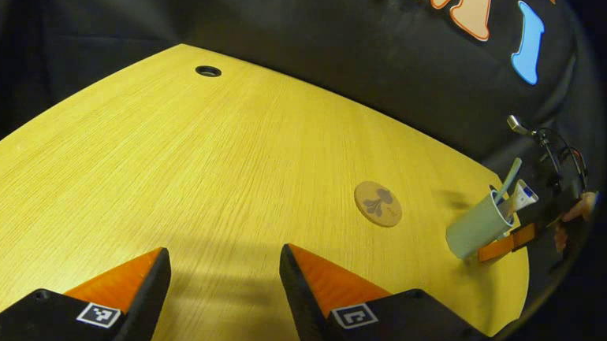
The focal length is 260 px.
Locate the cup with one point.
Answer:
[478,227]

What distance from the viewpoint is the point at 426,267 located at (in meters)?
0.283

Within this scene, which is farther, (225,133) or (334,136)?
(334,136)

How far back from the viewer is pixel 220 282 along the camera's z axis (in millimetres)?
169

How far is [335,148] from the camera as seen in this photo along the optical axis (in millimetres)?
395

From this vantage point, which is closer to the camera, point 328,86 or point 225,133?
point 225,133

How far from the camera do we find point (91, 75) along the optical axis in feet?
1.544

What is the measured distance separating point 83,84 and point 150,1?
356 millimetres

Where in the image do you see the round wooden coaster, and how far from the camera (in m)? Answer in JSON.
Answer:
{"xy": [379, 203], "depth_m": 0.335}

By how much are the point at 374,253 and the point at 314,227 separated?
82mm

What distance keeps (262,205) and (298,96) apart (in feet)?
1.071

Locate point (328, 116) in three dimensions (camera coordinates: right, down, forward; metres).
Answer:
(0.051, -0.114, 0.474)

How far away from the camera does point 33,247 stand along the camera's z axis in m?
0.097

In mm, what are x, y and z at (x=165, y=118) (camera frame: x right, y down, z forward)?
(-172, -74, 276)

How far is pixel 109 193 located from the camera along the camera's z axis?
16.9 cm

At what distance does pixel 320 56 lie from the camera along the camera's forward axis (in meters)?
0.527

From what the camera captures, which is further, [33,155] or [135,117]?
[135,117]

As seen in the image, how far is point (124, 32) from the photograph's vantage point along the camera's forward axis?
16.33 inches

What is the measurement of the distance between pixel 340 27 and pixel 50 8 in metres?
0.790
